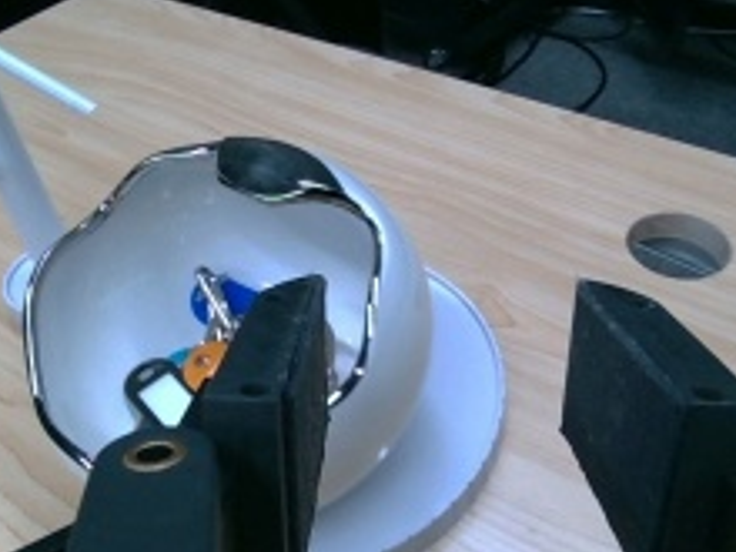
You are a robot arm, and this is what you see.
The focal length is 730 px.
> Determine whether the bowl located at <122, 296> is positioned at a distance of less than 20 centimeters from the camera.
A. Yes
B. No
B
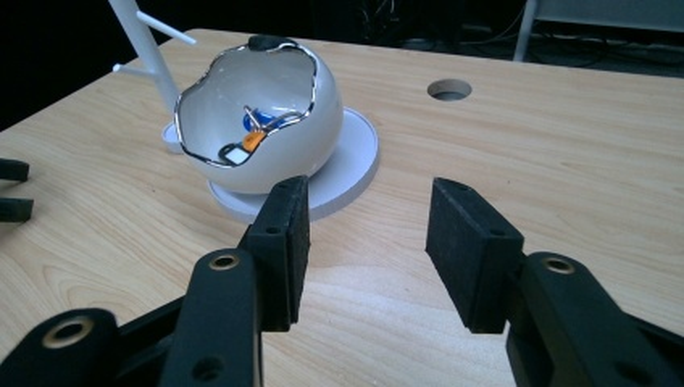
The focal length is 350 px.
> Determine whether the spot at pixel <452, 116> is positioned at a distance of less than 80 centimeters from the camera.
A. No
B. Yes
B
